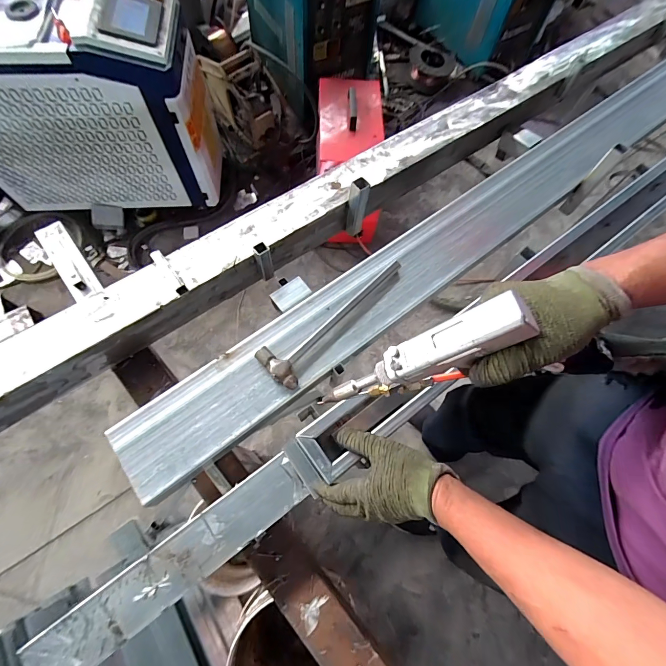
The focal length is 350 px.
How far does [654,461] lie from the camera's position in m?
0.382

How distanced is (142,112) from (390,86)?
142.0cm

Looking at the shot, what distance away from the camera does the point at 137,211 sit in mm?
1490

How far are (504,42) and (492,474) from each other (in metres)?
2.085

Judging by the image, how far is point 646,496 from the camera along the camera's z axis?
378 mm

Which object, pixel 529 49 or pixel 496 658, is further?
pixel 529 49

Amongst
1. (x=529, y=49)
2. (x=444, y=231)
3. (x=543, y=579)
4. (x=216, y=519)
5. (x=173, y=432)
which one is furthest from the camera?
(x=529, y=49)

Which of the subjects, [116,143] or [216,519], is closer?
[216,519]

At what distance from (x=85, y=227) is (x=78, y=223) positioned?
35 mm

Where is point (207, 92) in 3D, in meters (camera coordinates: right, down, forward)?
(-0.531, -1.018, 1.467)

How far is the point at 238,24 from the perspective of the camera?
6.460 ft

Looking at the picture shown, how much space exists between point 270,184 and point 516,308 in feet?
5.597

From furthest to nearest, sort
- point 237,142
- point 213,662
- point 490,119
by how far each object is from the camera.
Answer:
point 237,142, point 213,662, point 490,119

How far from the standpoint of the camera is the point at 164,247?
5.045 feet

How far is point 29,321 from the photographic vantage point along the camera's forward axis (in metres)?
1.255

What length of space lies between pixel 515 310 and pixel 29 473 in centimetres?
156.2

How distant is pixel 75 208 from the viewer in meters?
1.419

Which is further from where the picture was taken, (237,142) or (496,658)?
(237,142)

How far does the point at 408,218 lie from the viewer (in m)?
1.711

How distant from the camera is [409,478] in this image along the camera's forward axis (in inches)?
16.60

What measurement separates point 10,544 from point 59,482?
20.8 cm

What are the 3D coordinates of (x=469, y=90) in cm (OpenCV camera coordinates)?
(76.2, -136.0, 198.9)

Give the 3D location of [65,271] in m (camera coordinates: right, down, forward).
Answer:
(-0.592, -0.136, 0.762)
